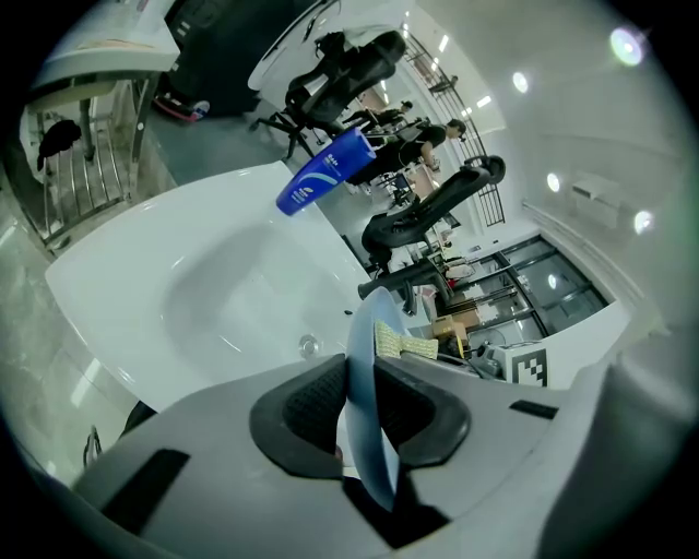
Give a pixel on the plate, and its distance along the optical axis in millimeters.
(364, 370), 98mm

